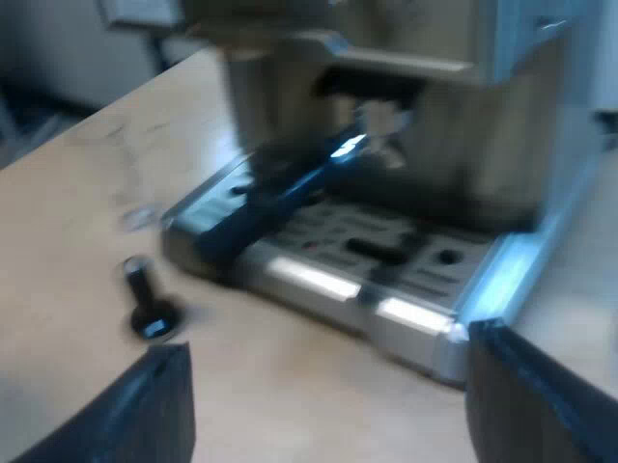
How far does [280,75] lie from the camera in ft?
1.733

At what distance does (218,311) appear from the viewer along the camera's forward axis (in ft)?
1.736

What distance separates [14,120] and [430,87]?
8.959 feet

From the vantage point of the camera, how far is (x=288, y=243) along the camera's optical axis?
50.1 cm

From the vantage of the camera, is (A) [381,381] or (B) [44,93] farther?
(B) [44,93]

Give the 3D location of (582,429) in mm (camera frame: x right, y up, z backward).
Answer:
(34, -24, -76)

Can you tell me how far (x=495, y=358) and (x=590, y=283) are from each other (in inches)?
17.26

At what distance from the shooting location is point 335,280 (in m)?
0.460

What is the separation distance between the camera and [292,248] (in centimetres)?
49.4

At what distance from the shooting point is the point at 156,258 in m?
0.599

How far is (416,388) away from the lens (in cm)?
44.0

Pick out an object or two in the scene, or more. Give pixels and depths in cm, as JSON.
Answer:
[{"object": "dark handle", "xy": [275, 198], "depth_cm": 36.8}, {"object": "drip tray", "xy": [386, 241], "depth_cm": 48.3}, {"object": "espresso machine", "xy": [406, 116], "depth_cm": 40.6}, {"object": "tamper", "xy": [146, 305], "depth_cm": 50.0}]

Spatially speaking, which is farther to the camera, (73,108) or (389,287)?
(73,108)

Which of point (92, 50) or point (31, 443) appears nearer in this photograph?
point (31, 443)

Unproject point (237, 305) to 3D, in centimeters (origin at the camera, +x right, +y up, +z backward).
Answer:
(-7.3, -5.7, -53.1)

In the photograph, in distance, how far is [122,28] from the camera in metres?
0.441

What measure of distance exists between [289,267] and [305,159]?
0.116 meters

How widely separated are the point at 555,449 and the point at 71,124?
2812 mm
